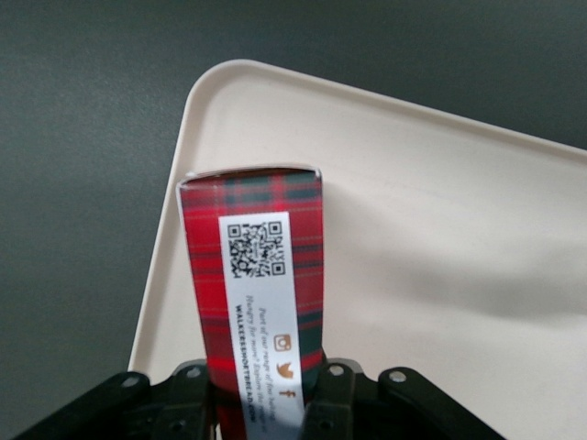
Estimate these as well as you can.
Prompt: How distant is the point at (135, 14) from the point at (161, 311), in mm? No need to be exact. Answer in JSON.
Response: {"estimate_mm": 186}

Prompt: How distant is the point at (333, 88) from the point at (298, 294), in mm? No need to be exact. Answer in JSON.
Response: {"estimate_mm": 150}

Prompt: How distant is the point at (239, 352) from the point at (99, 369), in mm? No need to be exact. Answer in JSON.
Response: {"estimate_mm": 173}

